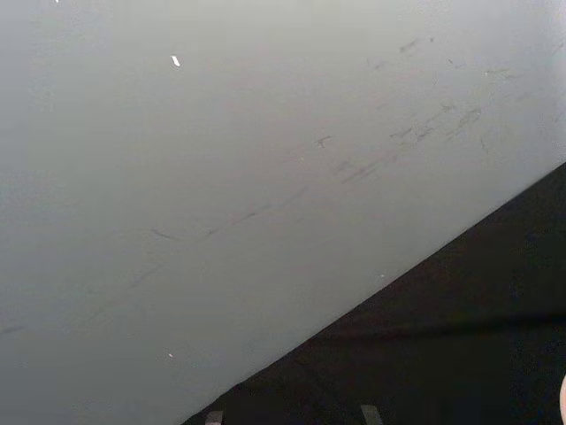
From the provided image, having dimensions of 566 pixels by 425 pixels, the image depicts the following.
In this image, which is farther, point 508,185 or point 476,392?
point 508,185

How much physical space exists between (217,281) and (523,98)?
0.491m

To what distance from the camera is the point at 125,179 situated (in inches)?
13.24

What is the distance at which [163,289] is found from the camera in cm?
35.8

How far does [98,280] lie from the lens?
13.26 inches

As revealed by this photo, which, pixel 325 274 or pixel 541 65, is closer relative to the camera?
pixel 325 274

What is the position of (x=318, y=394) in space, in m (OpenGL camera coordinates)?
(0.030, -0.164, -0.303)

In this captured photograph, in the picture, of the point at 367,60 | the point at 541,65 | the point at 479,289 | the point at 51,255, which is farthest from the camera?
the point at 541,65

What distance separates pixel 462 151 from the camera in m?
0.466

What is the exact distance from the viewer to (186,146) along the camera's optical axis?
35.2cm

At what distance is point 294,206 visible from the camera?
0.396 metres

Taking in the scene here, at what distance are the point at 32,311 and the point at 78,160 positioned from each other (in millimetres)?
146

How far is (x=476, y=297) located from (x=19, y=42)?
44.9cm

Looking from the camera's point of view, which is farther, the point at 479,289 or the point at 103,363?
the point at 103,363

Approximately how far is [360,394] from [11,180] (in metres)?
0.351

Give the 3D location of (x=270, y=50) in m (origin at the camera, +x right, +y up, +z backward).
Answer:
(-0.015, 0.167, -0.370)

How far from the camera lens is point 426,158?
0.448 m

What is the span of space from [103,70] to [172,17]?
8.4 centimetres

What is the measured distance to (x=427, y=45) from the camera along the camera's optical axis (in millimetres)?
434

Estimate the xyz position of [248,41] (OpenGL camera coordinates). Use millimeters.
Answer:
(-38, 173, -362)

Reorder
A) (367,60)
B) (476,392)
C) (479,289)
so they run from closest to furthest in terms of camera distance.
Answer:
(476,392), (479,289), (367,60)

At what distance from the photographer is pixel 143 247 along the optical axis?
34.8cm

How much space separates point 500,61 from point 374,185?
26.0 centimetres
